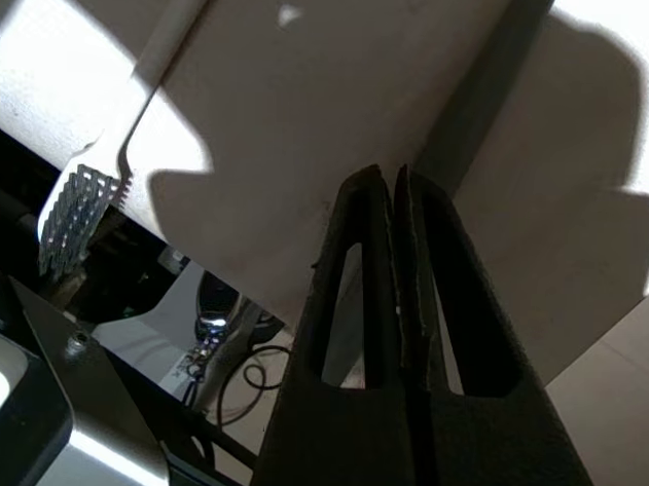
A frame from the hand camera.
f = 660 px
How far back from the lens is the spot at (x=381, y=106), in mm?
Depth: 137 millimeters.
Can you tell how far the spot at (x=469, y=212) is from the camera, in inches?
About 5.7 inches.
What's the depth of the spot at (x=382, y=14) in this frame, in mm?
I'd estimate 129 millimeters.
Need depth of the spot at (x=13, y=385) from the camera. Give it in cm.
It's about 30.1 centimeters away.
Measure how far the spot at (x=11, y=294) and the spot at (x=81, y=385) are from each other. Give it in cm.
My estimate is 6.4 centimeters.
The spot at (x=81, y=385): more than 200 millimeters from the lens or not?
Yep
